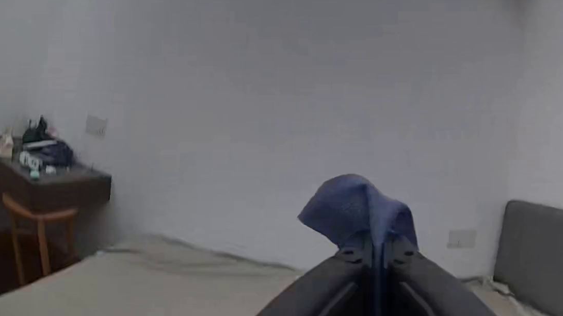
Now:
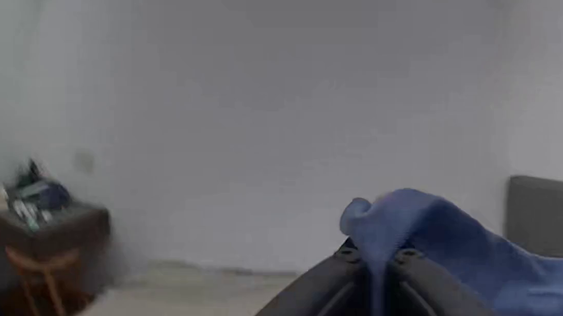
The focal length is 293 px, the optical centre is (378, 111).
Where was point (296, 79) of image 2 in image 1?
[316, 80]
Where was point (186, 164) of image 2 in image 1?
[197, 145]
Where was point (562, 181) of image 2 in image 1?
[559, 208]
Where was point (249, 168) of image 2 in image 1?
[258, 158]
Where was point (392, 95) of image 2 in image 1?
[405, 107]
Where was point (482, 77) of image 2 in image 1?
[492, 102]
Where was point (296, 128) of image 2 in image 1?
[310, 126]
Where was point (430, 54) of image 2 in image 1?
[446, 74]
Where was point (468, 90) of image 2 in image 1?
[478, 113]
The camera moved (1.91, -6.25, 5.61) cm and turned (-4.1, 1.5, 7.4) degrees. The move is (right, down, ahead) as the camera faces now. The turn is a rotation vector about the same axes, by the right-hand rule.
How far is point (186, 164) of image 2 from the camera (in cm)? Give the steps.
Match in image 1: (197, 145)
Lens distortion: too large to triangulate
Depth ≈ 124.8 cm
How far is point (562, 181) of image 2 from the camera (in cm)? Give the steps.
Match in image 1: (559, 208)
Lens distortion: too large to triangulate
Depth ≈ 116.0 cm
